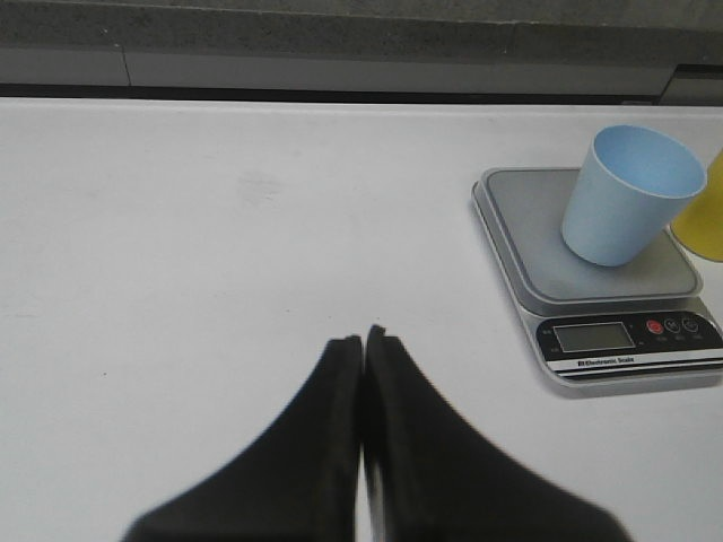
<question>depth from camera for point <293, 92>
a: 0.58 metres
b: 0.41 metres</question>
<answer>a</answer>
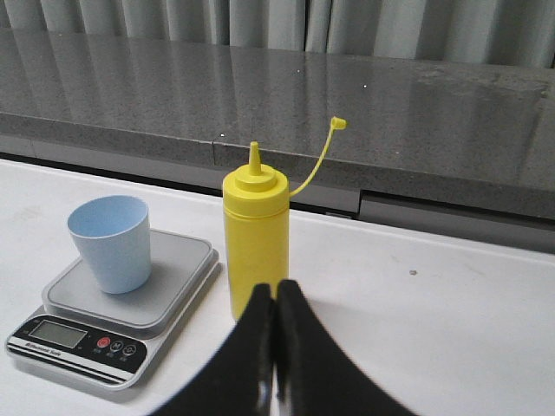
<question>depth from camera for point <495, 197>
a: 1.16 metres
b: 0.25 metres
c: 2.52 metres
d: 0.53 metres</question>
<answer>d</answer>
